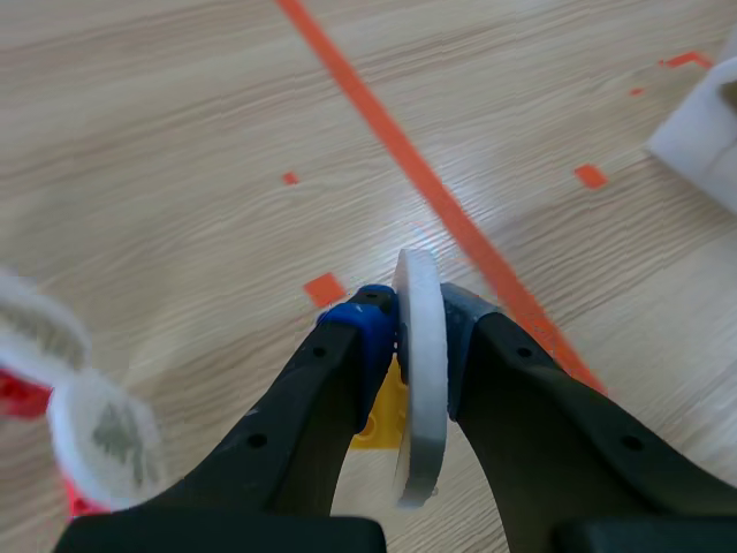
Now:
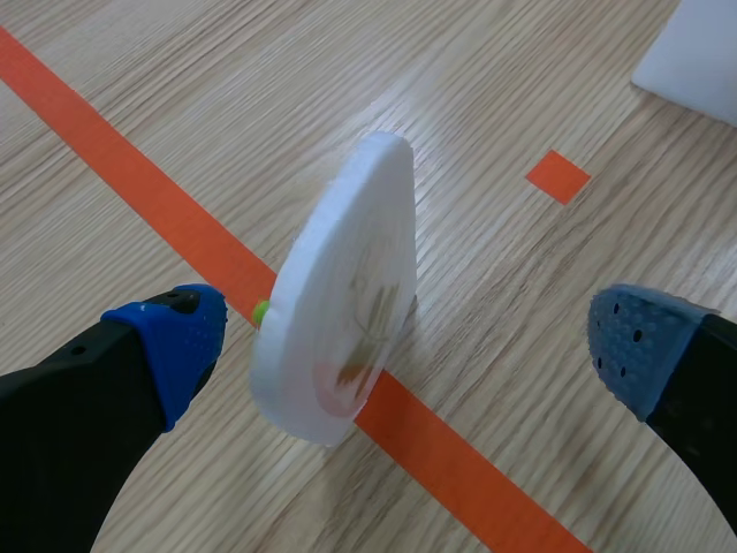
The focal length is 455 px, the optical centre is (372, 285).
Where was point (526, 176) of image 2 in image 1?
[574, 170]
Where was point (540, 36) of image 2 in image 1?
[604, 110]
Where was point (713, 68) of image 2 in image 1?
[686, 148]
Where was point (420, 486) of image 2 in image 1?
[482, 275]
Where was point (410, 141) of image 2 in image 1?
[518, 135]
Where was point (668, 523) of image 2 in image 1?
[594, 326]
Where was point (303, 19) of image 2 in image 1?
[476, 59]
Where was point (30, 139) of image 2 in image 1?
[315, 69]
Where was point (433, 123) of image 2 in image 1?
[532, 131]
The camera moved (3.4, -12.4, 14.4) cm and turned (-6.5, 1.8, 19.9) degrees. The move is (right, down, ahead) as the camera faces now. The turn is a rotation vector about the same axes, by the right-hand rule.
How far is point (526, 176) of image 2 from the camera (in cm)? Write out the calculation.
Same point in image 1: (574, 170)
Lens distortion: small
Corrected for the turn = (574, 170) rotated by (6.5, -1.8, -19.9) degrees = (504, 53)
Parallax in y = 53 − 176 = -123 px
Pixels from centre = 53 − 285 = -232 px
Depth = (focal length × move down − pixels from centre × move ahead) ÷ parallax = (455 × (-12.4) − (-232) × 14.4) ÷ (-123) = (-5642 − (-3340.8)) ÷ (-123) = -2301.2 ÷ (-123) = 18.7 cm
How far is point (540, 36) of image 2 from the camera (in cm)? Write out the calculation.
Same point in image 1: (604, 110)
Lens distortion: small
Corrected for the turn = (604, 110) rotated by (6.5, -1.8, -19.9) degrees = (515, -20)
Parallax in y = -20 − 36 = -56 px
Pixels from centre = -20 − 285 = -305 px
Depth = (focal length × move down − pixels from centre × move ahead) ÷ parallax = (455 × (-12.4) − (-305) × 14.4) ÷ (-56) = (-5642 − (-4392)) ÷ (-56) = -1250 ÷ (-56) = 22.3 cm
